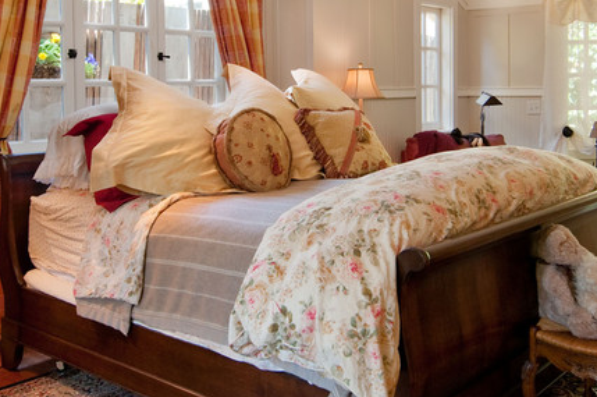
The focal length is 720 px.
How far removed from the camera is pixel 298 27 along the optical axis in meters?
4.90

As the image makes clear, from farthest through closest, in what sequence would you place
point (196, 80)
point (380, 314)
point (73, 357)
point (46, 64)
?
point (196, 80)
point (46, 64)
point (73, 357)
point (380, 314)

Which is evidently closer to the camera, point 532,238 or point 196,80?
point 532,238

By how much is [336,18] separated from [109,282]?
9.53 feet

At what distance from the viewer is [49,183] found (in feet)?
10.6

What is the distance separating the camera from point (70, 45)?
382 cm

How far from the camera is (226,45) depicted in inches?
177

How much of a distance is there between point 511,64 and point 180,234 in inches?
186

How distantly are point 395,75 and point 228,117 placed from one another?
2852mm

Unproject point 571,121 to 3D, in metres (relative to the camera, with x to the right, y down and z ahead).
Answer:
(2.36, -0.67, 6.10)

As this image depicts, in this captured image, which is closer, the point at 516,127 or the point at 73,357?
the point at 73,357

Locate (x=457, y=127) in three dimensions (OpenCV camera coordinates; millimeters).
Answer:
(1435, -649, 6414)

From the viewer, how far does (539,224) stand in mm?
2506

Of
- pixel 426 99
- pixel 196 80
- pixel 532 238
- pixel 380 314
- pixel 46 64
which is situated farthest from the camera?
pixel 426 99

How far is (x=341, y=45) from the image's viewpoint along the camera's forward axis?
5060mm

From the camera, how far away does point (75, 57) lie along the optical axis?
12.6 feet

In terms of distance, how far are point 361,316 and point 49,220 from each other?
5.71ft

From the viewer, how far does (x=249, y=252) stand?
7.57 ft

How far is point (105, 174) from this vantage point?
2782 millimetres

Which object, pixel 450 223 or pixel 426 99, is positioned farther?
pixel 426 99

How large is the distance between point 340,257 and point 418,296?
0.25m

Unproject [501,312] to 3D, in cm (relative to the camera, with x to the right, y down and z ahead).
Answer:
(68, 37, 247)

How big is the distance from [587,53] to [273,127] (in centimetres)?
394
